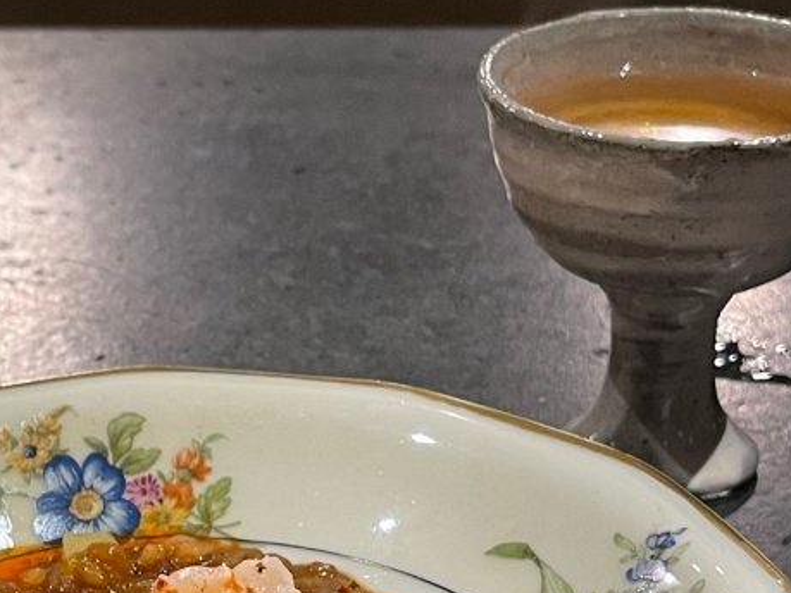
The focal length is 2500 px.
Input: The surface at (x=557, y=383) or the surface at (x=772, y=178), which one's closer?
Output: the surface at (x=772, y=178)
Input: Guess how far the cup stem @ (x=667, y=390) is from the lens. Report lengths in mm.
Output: 564 millimeters
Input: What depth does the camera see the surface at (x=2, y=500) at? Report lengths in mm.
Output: 532 millimeters
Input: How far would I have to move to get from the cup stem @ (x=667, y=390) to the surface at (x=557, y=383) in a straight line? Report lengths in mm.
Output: 73 millimeters
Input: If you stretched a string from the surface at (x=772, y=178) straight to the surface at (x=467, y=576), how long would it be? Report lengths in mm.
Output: 101 millimeters
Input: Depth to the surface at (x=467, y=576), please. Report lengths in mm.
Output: 511 millimeters
